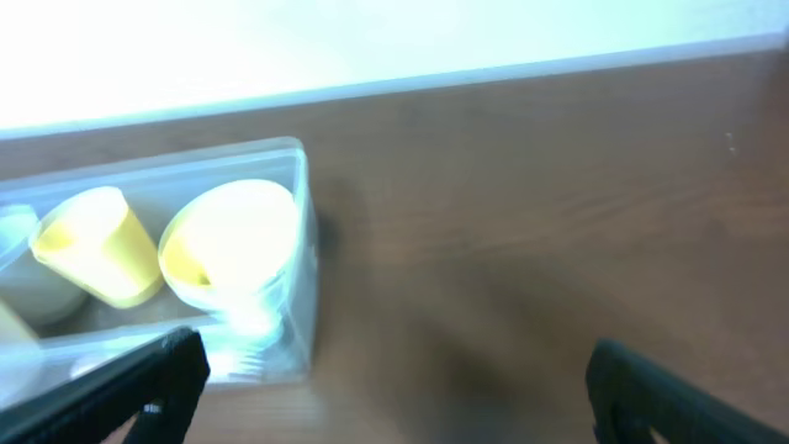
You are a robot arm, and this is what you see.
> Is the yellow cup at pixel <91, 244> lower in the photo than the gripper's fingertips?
No
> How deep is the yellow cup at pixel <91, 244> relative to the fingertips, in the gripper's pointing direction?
About 0.207 m
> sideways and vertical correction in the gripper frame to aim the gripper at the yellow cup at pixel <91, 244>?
0.241 m left and 0.078 m down
